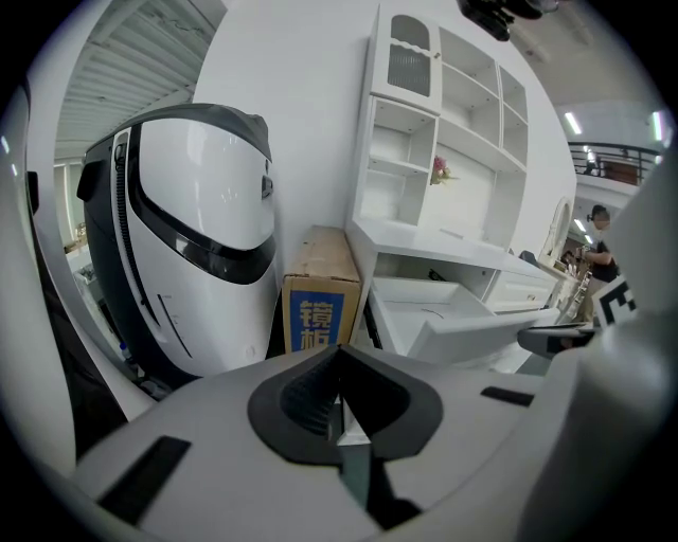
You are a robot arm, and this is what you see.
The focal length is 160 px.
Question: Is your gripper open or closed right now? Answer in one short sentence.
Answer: Your question is about my gripper, and its jaws look closed at the tips.

Question: the spot at x=416, y=312 vs the spot at x=300, y=359, which is further away
Answer: The spot at x=416, y=312.

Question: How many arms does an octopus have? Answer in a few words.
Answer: Eight arms

Question: How far off is the cardboard box at x=317, y=308 from whoever took this picture (mm)?
Answer: Approx. 316 millimeters.

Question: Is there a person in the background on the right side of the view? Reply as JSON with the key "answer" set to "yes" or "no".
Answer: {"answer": "yes"}

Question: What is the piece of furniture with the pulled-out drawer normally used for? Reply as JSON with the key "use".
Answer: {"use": "storing and displaying things, and as a desk or table surface"}

